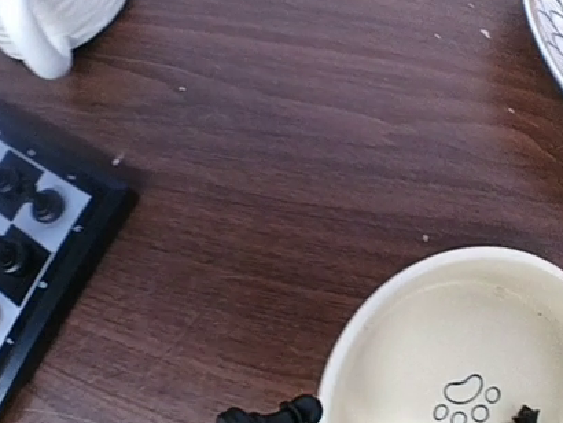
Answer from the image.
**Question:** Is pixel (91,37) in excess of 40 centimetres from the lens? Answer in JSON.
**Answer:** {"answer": false}

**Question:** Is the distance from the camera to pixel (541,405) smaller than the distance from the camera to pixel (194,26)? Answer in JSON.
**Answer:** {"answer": true}

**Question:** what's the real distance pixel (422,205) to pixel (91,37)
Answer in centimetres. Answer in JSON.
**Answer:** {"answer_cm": 22.0}

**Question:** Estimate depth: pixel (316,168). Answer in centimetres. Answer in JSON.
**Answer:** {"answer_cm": 22.5}

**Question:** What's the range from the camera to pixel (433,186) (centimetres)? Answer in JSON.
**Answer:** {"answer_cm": 22.0}

